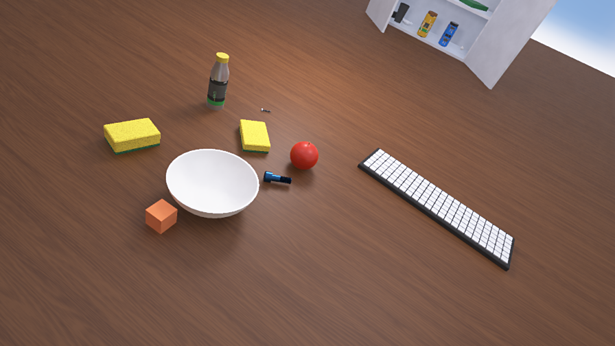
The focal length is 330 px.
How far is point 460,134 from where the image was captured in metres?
1.276

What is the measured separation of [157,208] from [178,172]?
0.327ft

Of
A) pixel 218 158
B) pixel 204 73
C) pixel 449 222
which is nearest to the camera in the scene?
pixel 218 158

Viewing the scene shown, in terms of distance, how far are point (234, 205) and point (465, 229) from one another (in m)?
0.573

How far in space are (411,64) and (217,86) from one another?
122.9 centimetres

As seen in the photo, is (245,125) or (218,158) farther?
(245,125)

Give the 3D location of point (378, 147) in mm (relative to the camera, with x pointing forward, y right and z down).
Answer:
(1014, 218, -79)

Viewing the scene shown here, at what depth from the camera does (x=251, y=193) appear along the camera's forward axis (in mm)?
662

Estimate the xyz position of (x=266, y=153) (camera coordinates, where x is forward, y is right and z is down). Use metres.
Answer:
(0.821, -0.101, -0.049)

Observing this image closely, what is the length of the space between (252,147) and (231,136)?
73 millimetres

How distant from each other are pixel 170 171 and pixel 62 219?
182 mm

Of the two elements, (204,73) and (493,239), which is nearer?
(493,239)

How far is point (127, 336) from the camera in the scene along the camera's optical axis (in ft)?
1.468

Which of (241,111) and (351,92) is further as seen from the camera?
(351,92)

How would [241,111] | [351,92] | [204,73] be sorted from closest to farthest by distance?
[241,111] < [204,73] < [351,92]

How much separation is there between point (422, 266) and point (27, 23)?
120.2cm

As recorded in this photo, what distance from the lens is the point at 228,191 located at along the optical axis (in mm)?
687

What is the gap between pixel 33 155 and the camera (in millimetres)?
609

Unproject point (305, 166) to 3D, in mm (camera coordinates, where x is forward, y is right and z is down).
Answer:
(789, -4, -16)

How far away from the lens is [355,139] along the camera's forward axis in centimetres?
100.5

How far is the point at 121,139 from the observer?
25.90 inches

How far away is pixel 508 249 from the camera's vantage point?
32.25 inches

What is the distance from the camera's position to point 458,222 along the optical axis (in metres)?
0.837
